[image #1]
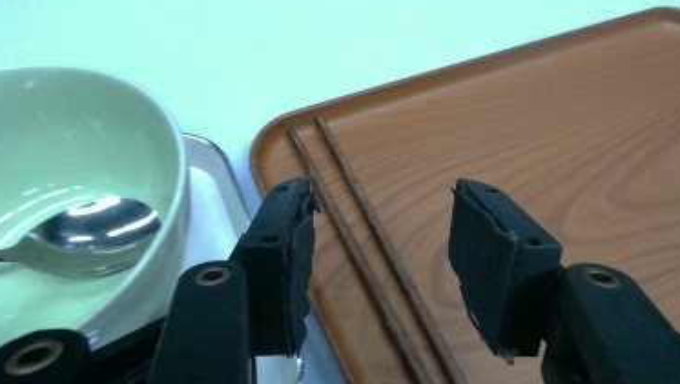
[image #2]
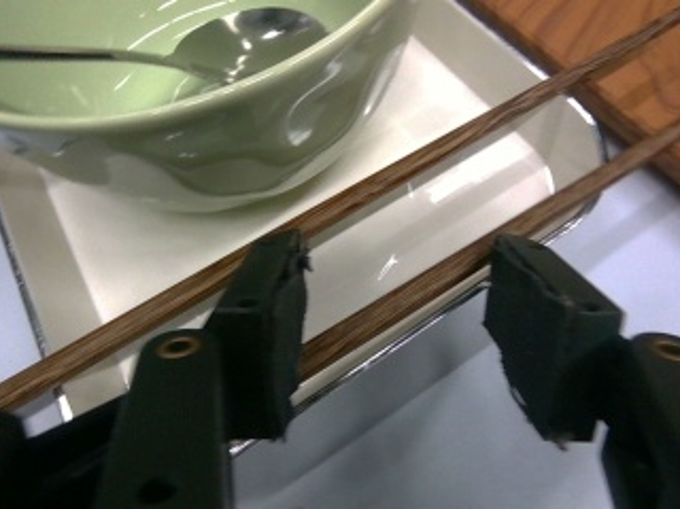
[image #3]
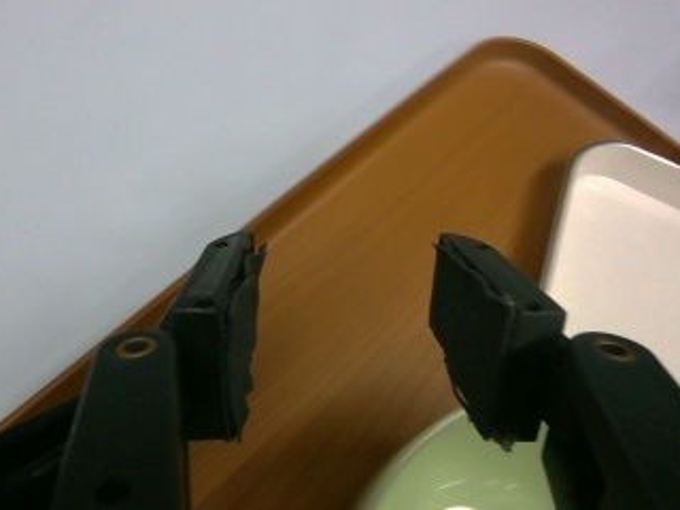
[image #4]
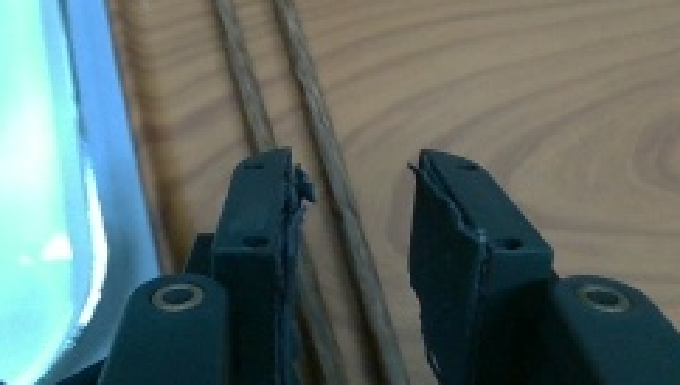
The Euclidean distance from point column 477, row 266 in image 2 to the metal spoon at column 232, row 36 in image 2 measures 4 inches.
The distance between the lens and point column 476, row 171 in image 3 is 9 inches.
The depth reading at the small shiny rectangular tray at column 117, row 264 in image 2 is 5 inches.
